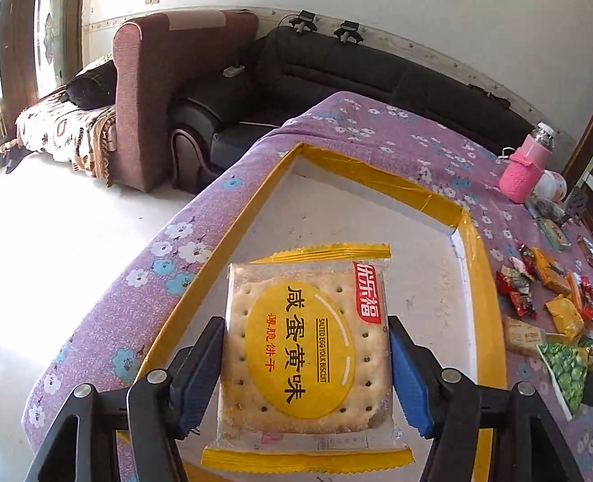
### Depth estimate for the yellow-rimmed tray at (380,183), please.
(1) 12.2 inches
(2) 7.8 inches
(1) 12.2 inches

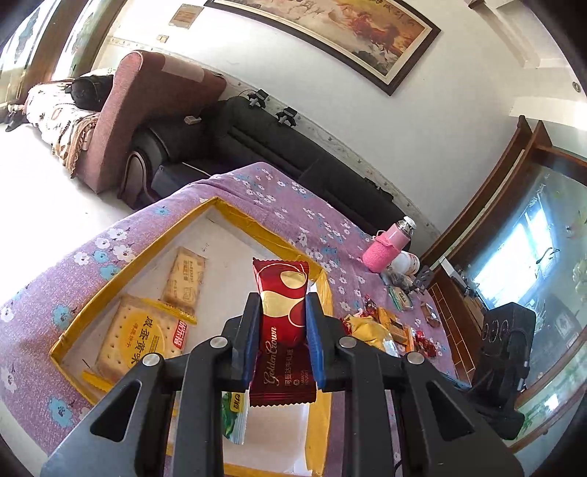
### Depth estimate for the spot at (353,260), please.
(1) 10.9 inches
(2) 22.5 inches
(2) 22.5 inches

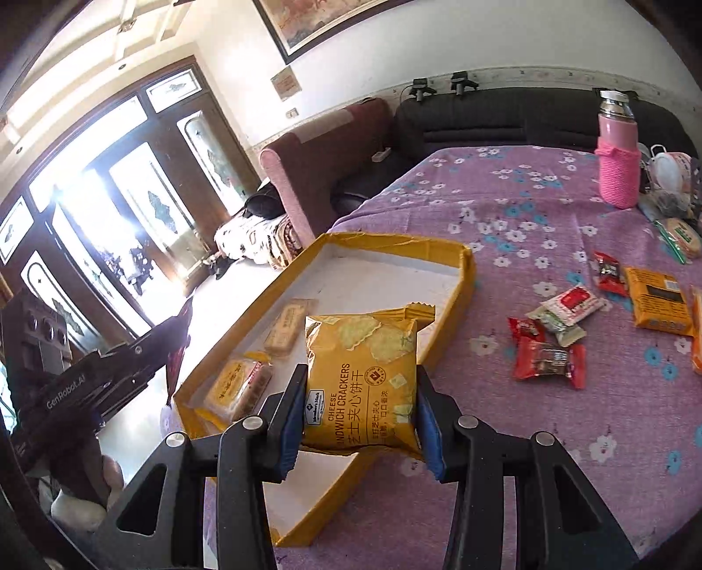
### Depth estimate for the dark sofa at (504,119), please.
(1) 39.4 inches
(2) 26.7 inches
(1) 39.4 inches

